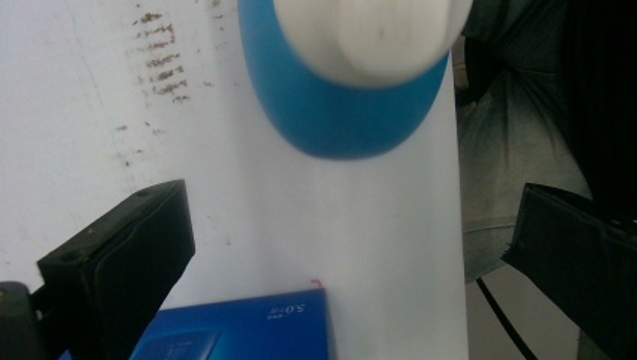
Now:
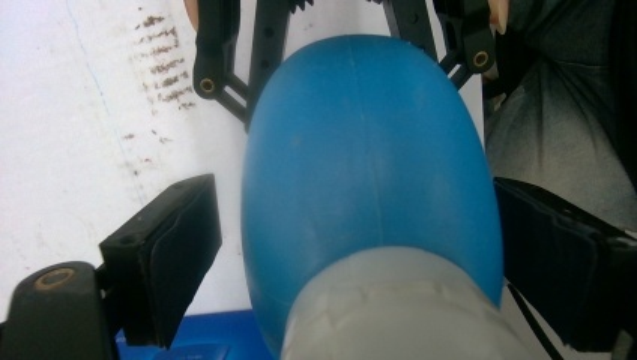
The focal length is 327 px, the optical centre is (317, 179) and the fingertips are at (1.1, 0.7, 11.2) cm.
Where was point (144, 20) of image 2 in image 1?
[142, 16]
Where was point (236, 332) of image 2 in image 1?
[225, 319]
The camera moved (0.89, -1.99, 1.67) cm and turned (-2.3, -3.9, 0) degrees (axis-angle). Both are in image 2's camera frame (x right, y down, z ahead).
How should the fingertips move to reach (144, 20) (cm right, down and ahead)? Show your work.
Match in image 1: (142, 16)
Lens distortion: small
With the camera's turn undone = (142, 16) rotated by (2.3, 3.9, 0) degrees = (166, 5)
Disparity in x = 166 - 144 = 22 px
Pixels from centre = 166 - 317 = -151 px
Depth = (focal length × move right - pixels from centre × move ahead) / disparity = (327 × 0.89 - (-151) × 1.67) / 22 = (291.03 - (-252.17)) / 22 = 543.2 / 22 = 24.7 cm
Right of the camera ≈ -13.2 cm
Down from the camera ≈ -12.2 cm
From the fingertips = (right, down, depth) - fingertips = (-13.2, -12.2, 24.7) - (1.1, 0.7, 11.2) = (-14.3, -12.9, 13.5) cm
Would the fingertips close on that exact spot? no
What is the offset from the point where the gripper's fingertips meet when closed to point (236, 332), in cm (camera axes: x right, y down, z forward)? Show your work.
Match in image 1: (225, 319)
Lens distortion: small
With the camera's turn undone = (225, 319) rotated by (2.3, 3.9, 0) degrees = (250, 302)
Disparity in y = 302 - 332 = -30 px
Pixels from centre = 302 - 179 = 123 px
Depth = (focal length × move down - pixels from centre × move ahead) / disparity = (327 × (-1.99) - 123 × 1.67) / (-30) = (-650.73 - 205.41) / (-30) = -856.14 / (-30) = 28.5 cm
Right of the camera ≈ -7.1 cm
Down from the camera ≈ 13.5 cm
From the fingertips = (right, down, depth) - fingertips = (-7.1, 13.5, 28.5) - (1.1, 0.7, 11.2) = (-8.2, 12.8, 17.3) cm
Would the fingertips close on that exact spot? no
